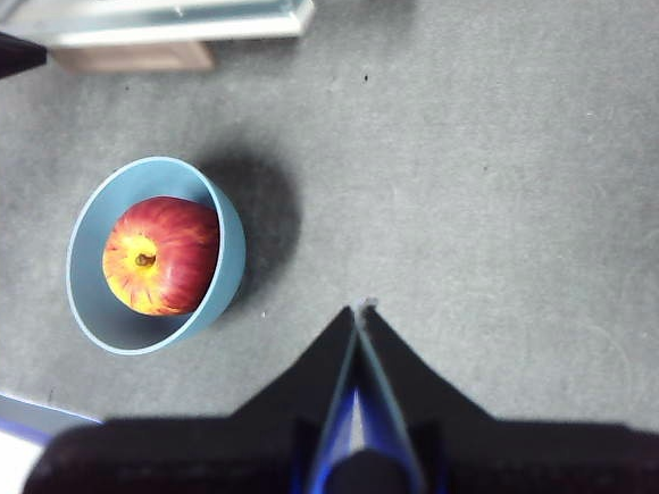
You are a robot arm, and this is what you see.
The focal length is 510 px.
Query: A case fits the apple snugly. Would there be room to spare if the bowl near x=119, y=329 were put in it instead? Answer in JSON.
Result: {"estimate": "no"}
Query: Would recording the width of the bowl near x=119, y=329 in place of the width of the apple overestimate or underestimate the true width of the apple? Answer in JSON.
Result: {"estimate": "overestimate"}
